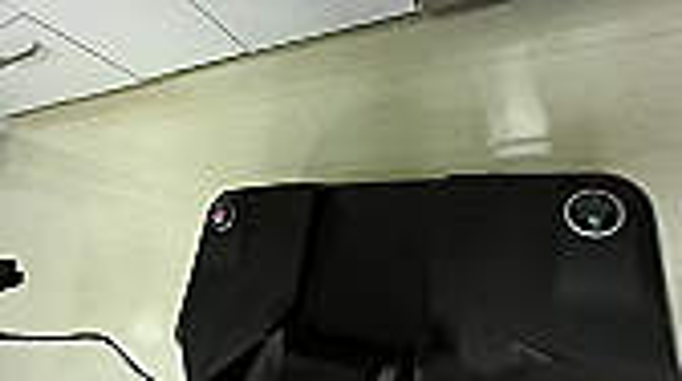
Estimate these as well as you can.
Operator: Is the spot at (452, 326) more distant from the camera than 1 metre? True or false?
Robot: false
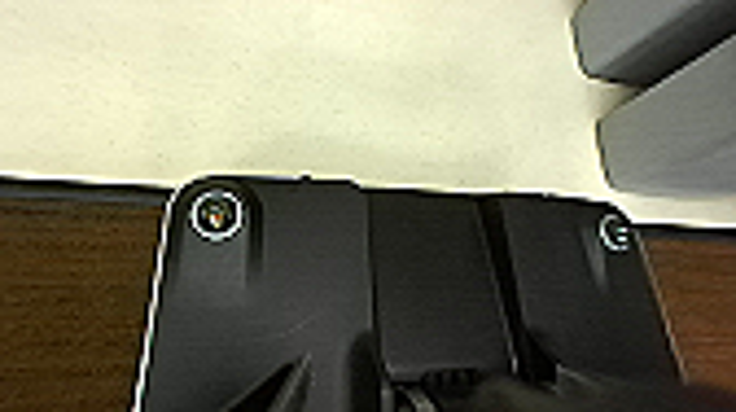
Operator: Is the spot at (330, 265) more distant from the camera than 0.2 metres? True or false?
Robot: true
